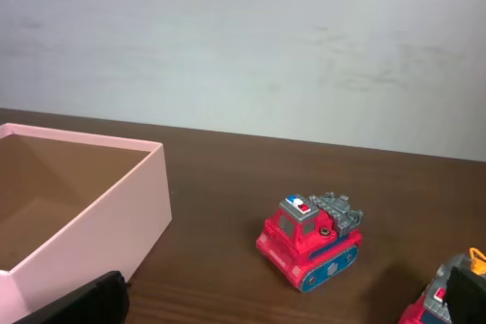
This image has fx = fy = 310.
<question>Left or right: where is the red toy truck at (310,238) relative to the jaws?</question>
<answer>right</answer>
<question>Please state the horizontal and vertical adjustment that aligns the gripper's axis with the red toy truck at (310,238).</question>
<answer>right by 0.029 metres; down by 0.104 metres</answer>
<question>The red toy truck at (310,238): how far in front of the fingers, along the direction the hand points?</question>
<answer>0.167 metres</answer>
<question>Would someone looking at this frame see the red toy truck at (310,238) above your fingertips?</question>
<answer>yes</answer>
